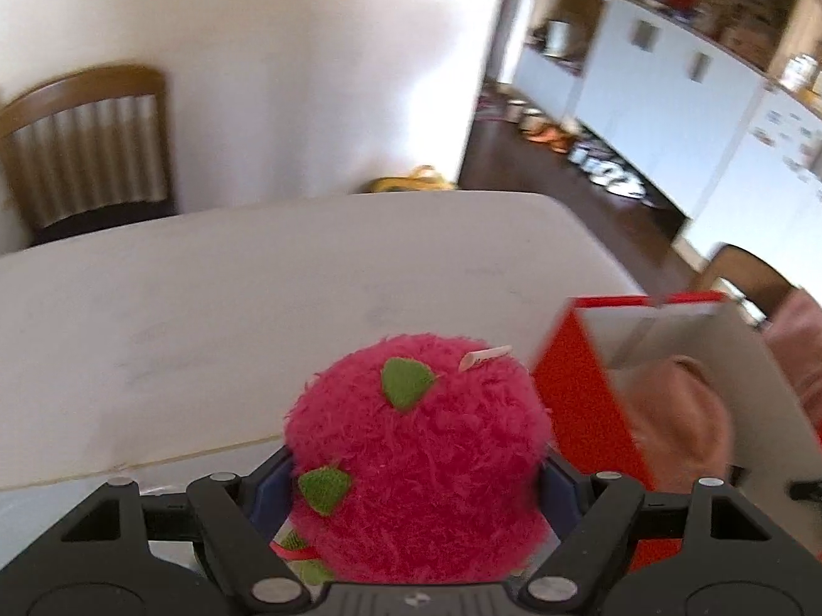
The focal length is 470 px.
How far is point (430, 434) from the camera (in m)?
0.119
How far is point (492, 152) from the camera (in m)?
2.315
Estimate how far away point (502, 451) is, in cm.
12.0
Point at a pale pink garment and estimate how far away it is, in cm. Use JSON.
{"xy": [802, 336], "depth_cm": 58.1}
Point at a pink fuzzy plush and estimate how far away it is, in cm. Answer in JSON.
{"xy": [439, 503], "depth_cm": 11.6}
